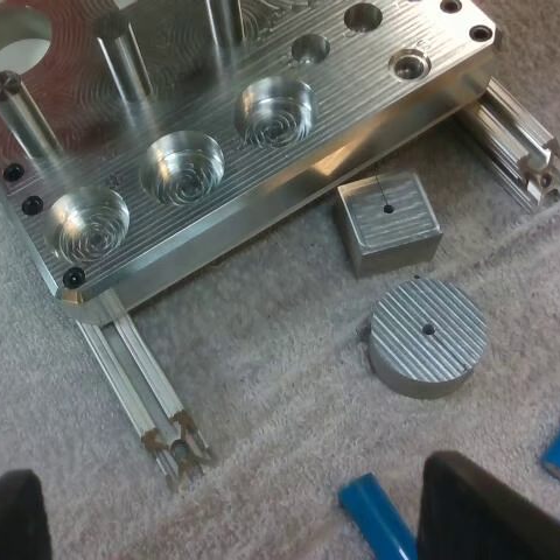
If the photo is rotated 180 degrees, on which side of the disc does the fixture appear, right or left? right
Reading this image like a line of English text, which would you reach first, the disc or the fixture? the fixture
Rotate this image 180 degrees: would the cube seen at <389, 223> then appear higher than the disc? no
